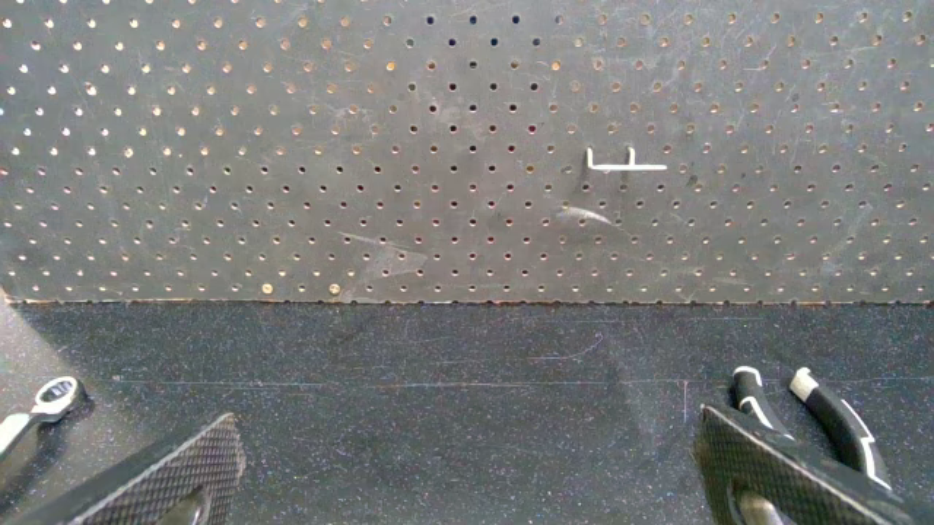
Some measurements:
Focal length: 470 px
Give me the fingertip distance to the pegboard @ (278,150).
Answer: ~27.9 centimeters
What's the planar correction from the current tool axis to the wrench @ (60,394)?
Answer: Left by 25.7 centimeters / down by 12.9 centimeters
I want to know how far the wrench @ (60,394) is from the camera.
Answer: ~29.2 centimeters
